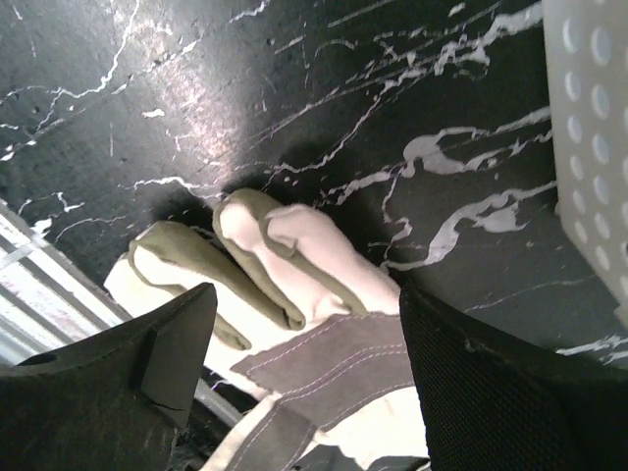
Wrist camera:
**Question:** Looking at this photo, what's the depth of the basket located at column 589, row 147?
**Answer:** 11.7 cm.

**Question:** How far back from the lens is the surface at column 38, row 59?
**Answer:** 13.7 cm.

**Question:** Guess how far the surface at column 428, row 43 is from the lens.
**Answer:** 13.1 cm.

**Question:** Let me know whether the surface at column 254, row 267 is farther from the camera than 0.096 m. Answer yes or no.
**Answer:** Yes.

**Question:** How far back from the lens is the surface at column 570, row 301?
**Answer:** 20.2 cm.

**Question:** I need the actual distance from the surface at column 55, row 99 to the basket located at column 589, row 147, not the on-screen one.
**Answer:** 18.8 cm.

